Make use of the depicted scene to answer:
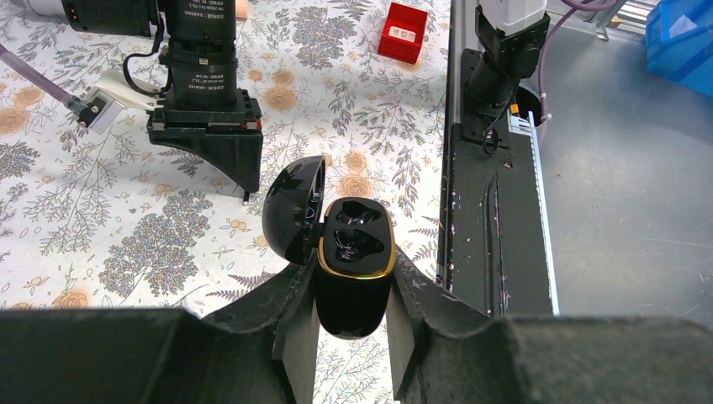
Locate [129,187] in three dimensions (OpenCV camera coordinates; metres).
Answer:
(-0.255, -0.021, 0.400)

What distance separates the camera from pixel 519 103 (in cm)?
57.6

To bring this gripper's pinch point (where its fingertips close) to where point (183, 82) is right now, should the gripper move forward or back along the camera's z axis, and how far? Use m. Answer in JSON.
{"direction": "forward", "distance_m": 0.170}

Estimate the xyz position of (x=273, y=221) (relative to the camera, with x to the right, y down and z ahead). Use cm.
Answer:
(-2.3, 0.4, 9.9)

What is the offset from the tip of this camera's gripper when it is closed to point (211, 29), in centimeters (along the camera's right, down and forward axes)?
(-12.0, -16.5, 14.9)

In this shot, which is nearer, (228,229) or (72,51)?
(228,229)

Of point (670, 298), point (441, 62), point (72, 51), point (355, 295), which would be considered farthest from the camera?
point (441, 62)

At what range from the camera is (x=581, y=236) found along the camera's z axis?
46.1 cm

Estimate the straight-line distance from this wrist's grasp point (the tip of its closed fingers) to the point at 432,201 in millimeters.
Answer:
322

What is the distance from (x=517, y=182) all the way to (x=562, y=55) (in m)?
0.333

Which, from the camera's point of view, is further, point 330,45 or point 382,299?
point 330,45

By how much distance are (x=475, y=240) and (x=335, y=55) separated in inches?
13.75

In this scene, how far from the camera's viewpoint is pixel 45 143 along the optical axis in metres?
0.409

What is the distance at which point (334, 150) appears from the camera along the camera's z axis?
0.470m

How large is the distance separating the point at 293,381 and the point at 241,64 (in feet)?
1.719

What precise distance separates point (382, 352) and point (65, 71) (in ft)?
1.721

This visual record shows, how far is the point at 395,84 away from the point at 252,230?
311mm

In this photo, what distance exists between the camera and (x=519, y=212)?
1.520ft

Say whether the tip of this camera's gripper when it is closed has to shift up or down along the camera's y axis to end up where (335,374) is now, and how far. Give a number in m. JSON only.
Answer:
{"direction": "down", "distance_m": 0.141}

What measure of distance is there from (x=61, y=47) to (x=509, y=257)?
64.2cm

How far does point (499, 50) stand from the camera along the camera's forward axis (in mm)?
442

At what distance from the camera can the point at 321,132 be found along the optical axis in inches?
18.93

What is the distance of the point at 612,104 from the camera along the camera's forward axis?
1.991ft

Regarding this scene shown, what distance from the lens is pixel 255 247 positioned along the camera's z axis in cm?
39.0

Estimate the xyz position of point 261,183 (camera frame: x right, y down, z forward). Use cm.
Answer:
(-11.5, -2.7, 42.9)

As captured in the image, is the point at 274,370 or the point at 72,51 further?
the point at 72,51

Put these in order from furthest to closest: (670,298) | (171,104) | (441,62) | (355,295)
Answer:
1. (441,62)
2. (670,298)
3. (171,104)
4. (355,295)
